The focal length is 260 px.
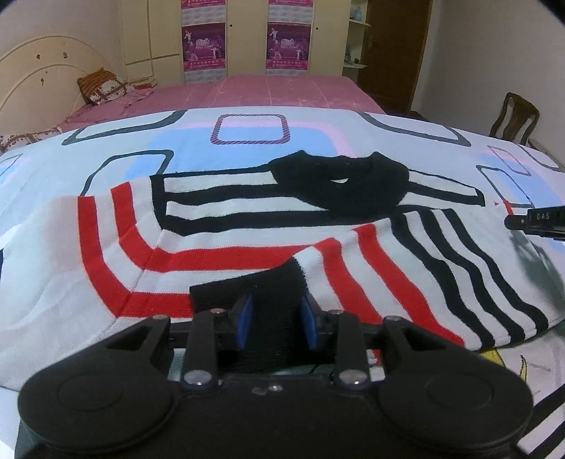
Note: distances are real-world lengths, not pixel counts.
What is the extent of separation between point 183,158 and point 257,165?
0.297ft

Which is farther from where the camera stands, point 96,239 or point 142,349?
point 96,239

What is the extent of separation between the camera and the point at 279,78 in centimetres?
149.7

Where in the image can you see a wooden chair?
(516, 118)

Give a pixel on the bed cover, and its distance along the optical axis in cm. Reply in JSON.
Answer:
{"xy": [247, 141], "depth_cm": 31.7}

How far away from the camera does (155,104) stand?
1288mm

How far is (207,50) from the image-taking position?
5.881 ft

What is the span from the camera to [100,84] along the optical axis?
1235mm

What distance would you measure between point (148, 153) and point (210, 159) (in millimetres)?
93

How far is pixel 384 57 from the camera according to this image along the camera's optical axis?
7.440 feet

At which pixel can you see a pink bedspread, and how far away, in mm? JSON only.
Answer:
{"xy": [247, 92], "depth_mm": 1232}

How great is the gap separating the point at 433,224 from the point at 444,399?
7.93 inches

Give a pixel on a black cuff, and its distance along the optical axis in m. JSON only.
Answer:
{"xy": [261, 293], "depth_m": 0.149}

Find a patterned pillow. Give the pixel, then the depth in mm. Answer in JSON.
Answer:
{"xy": [102, 87], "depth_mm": 1247}

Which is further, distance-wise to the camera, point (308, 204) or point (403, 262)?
point (308, 204)

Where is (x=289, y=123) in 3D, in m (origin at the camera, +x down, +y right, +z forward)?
(-0.173, 0.020, 0.364)

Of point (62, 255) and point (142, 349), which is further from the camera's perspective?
point (62, 255)

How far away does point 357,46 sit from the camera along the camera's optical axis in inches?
85.44

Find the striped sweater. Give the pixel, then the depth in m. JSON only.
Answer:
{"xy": [219, 233], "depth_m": 0.199}

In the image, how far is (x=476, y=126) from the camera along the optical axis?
1.82 meters

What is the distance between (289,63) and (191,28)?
94.8 centimetres

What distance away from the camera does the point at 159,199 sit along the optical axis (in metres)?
0.22

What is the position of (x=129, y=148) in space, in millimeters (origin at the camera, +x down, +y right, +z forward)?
(-126, -203, 307)
